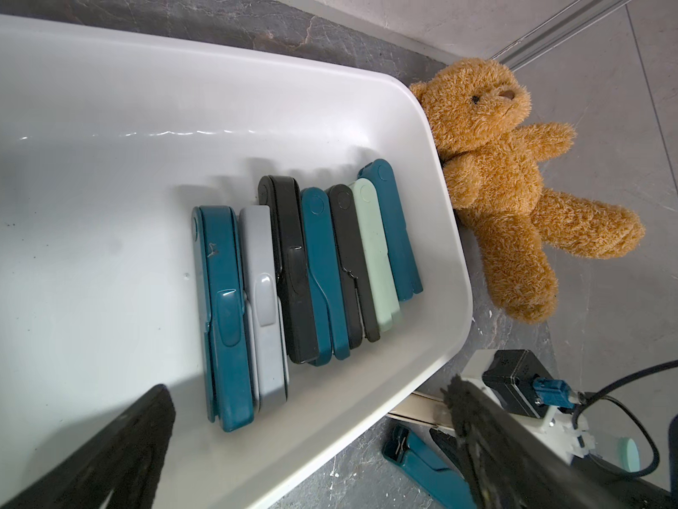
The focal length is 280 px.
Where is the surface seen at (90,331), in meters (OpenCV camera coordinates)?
(-0.154, 0.045, 0.164)

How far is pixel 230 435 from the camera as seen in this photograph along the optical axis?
19.4 cm

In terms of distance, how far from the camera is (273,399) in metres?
0.200

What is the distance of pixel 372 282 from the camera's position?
0.276 m

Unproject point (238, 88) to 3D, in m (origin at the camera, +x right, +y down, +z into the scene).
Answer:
(-0.073, -0.113, 0.197)

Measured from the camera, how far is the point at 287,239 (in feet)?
0.718

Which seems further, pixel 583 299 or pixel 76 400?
pixel 583 299

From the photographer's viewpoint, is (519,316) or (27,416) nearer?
(27,416)

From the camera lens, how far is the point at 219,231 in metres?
0.189

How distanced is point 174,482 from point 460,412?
17.4 cm

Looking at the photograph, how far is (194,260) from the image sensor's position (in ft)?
0.669

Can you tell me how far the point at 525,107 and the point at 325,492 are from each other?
16.71 inches

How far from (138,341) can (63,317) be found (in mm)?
43

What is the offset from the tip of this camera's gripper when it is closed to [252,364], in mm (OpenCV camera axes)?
(-51, 24, 97)

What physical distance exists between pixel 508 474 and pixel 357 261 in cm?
19.6

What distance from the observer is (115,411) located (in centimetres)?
16.8

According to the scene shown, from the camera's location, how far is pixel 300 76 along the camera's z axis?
21.2cm

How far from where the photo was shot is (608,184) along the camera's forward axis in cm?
51.7

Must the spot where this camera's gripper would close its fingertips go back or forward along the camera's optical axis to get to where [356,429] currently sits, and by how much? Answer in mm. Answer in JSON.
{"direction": "forward", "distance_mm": 97}

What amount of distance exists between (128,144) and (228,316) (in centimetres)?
13.4

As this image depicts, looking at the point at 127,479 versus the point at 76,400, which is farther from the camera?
the point at 76,400

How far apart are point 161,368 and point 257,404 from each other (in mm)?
69

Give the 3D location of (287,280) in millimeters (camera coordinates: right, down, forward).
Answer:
(-40, 18, 215)

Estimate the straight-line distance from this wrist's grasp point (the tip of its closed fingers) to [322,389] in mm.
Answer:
144

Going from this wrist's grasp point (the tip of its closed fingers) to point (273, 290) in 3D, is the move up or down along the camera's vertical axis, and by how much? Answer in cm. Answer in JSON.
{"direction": "up", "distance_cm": 2.2}

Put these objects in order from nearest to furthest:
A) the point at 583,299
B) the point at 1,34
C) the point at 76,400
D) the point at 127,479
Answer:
the point at 127,479 < the point at 1,34 < the point at 76,400 < the point at 583,299

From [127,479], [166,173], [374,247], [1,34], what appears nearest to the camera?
[127,479]
